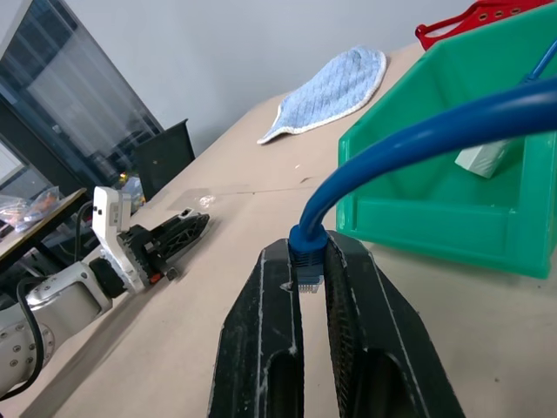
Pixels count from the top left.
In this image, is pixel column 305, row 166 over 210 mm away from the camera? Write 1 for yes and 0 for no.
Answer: 1
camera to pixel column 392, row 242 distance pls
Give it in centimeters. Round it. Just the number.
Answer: 19
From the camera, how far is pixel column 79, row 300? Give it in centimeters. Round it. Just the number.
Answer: 33
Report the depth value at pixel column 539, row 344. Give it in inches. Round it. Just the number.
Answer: 6
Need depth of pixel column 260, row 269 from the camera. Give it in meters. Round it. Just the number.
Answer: 0.08
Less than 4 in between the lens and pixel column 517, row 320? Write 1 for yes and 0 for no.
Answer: 0
